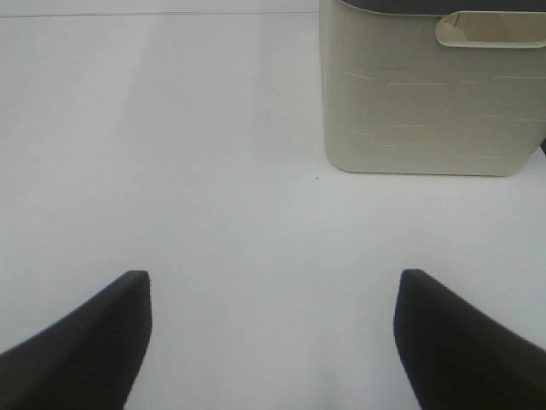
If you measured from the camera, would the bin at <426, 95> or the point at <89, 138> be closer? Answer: The bin at <426, 95>.
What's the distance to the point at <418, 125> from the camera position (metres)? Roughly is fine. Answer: ~0.40 metres.
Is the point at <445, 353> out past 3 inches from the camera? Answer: Yep.
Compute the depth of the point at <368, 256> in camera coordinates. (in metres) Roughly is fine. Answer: ~0.39 metres.
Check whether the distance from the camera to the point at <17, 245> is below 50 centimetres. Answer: Yep.
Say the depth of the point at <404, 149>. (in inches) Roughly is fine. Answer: ~17 inches.
